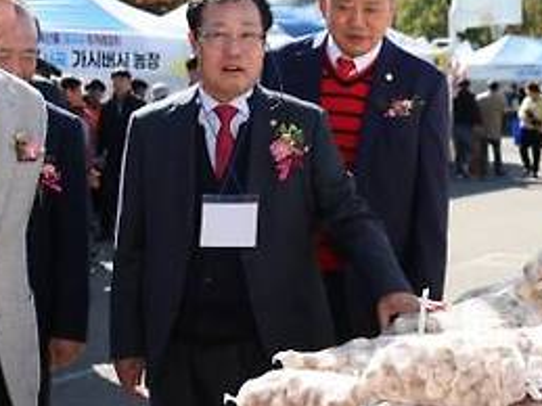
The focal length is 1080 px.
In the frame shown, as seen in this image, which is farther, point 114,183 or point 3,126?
point 114,183

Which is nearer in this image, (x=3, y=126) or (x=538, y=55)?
(x=3, y=126)

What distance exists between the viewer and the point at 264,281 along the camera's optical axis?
2.76 metres

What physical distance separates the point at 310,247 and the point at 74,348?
0.65 meters

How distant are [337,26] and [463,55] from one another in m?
27.1

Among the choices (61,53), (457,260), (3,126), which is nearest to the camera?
(3,126)

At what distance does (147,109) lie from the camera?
9.85 feet

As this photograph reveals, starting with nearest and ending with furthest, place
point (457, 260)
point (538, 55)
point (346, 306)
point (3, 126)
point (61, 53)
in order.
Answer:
point (3, 126) → point (346, 306) → point (457, 260) → point (61, 53) → point (538, 55)

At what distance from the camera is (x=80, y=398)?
591 cm

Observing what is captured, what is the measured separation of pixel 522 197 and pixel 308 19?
4.14 meters

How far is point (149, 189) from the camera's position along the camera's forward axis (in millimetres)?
2903

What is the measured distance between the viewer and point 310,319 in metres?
2.86

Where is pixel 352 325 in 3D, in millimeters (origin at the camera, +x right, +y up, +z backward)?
(250, -374, -3294)

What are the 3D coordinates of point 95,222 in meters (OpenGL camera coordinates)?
(-1.84, -0.21, -11.81)

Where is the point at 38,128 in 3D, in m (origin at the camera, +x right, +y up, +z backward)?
(-0.53, 0.17, -2.60)

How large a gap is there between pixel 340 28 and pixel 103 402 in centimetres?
308

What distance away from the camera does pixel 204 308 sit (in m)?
2.83

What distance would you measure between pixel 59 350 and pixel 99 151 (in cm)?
875

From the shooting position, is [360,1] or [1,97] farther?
[360,1]

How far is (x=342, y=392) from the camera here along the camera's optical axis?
1895 millimetres

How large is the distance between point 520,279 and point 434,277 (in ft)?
3.56

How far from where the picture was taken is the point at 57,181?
112 inches

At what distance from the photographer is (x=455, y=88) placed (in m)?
19.0
